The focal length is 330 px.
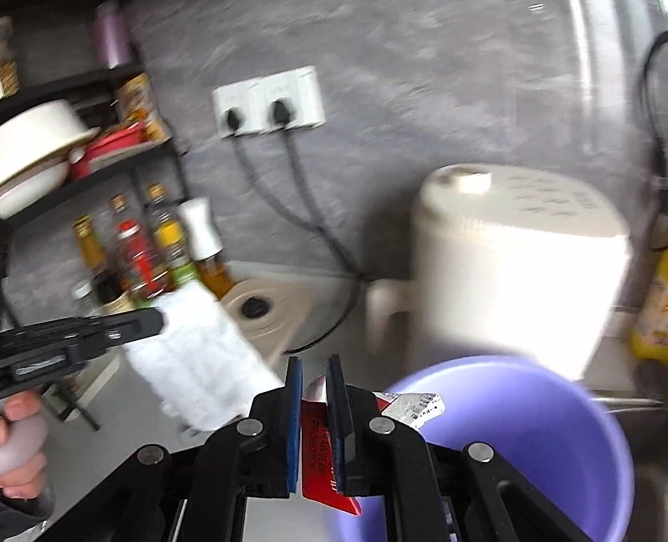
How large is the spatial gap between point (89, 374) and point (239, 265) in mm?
361

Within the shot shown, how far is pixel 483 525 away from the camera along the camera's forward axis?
0.042 metres

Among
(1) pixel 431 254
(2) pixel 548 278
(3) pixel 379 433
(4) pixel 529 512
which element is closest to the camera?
(4) pixel 529 512

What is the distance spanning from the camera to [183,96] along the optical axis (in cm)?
46.7

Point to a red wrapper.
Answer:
[318, 451]

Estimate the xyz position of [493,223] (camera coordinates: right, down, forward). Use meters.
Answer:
(0.110, -0.033, 0.203)

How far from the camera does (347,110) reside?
403mm

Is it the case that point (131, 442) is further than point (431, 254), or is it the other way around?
point (131, 442)

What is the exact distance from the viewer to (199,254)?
546 mm

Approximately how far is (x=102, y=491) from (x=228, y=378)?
0.540 feet

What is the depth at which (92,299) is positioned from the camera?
1.590ft

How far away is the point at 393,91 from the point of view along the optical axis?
368 millimetres

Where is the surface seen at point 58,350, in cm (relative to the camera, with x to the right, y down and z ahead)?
(-12.9, 3.7, 10.8)

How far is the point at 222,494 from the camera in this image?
4.6 cm

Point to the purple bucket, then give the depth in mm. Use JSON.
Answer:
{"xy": [516, 441], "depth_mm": 218}

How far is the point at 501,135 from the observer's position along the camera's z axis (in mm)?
346

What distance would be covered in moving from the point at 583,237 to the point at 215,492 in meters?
0.244

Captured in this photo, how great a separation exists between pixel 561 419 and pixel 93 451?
0.550 meters

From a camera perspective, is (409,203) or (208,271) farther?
(208,271)
